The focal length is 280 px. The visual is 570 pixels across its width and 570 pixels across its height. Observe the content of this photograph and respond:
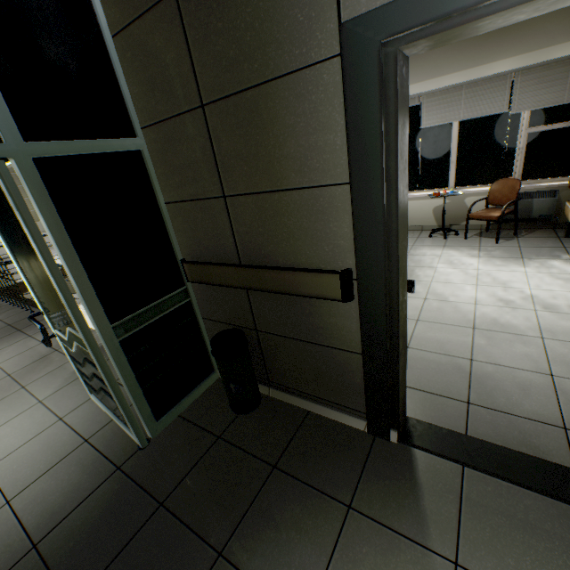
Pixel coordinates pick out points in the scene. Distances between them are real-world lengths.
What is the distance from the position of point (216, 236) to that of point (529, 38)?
5.52 meters

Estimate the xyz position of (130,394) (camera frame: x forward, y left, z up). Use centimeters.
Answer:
(201, 109, -77)

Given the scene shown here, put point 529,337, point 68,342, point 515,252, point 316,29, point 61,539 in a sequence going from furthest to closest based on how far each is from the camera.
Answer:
point 515,252
point 529,337
point 68,342
point 61,539
point 316,29

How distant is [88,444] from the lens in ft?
7.31

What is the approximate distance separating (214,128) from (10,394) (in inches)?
139

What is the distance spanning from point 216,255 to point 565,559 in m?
2.34

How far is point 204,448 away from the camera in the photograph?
2.03 metres

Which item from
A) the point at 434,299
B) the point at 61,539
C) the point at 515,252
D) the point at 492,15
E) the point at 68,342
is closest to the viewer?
the point at 492,15

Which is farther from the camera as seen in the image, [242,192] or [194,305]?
[194,305]

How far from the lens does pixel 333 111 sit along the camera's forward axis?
48.5 inches

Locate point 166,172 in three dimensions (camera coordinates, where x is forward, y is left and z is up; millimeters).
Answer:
(1949, 813, 771)

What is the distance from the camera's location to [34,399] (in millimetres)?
2863

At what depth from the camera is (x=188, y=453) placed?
201 cm

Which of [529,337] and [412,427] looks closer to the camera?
[412,427]

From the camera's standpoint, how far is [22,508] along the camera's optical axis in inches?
72.7

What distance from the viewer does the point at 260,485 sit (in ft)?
5.68

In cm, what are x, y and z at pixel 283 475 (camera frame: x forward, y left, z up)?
(177, 1, -118)

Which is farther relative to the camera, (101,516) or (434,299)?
(434,299)

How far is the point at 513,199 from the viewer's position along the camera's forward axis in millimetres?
4559

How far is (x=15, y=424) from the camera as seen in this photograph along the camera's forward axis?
258 cm

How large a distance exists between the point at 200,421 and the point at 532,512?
2068 millimetres

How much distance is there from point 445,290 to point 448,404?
72.6 inches

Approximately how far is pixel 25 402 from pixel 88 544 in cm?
197
